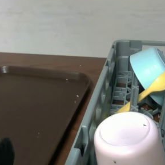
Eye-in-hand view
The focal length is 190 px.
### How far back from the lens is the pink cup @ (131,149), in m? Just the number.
0.138

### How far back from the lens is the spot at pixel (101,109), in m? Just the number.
0.285

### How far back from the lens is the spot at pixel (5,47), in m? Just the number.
0.704

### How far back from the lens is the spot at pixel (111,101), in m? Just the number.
0.375

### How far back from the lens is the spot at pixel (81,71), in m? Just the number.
0.547

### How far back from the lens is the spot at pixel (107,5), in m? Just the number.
0.547

